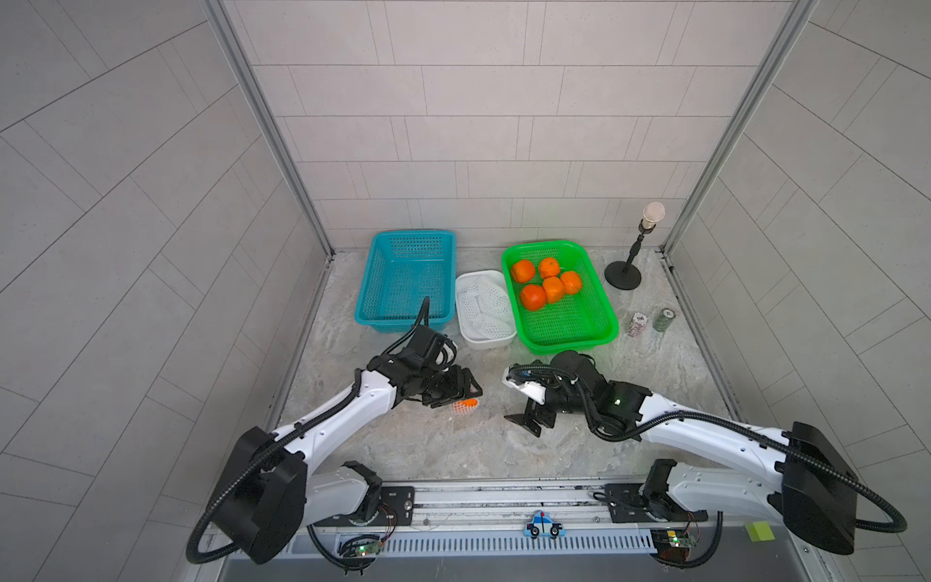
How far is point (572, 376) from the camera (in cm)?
58.4
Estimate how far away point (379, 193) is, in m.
1.098
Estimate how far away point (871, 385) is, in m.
0.615
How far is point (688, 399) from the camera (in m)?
0.890
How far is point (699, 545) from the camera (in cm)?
68.8
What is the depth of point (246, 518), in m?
0.403
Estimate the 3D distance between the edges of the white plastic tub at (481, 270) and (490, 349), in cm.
22.3
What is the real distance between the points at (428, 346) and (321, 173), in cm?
68.5
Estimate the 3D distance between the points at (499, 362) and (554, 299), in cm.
25.1
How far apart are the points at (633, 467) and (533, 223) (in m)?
0.743
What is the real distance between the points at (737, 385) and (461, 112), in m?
1.009
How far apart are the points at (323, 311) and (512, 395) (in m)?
0.603
